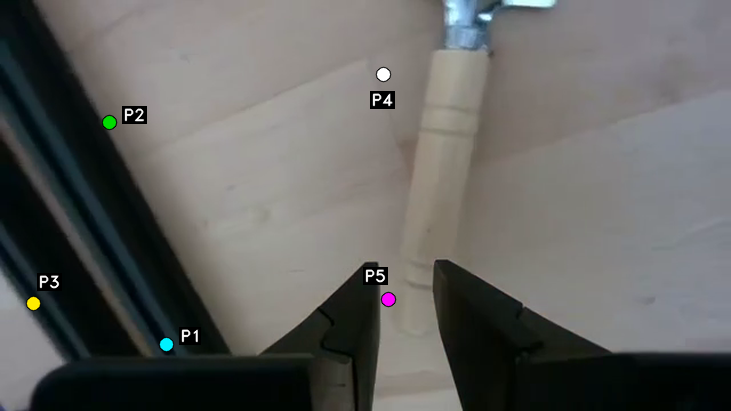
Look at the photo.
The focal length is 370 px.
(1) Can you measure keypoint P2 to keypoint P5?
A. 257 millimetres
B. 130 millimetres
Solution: B
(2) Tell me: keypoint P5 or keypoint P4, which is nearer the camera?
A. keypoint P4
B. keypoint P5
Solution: A
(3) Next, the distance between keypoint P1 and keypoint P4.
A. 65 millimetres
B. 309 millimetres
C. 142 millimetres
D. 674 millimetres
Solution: C
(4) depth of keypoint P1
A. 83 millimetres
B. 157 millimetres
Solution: B
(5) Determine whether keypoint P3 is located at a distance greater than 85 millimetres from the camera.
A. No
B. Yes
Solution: B
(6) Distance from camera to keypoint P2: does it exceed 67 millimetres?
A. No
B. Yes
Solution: B
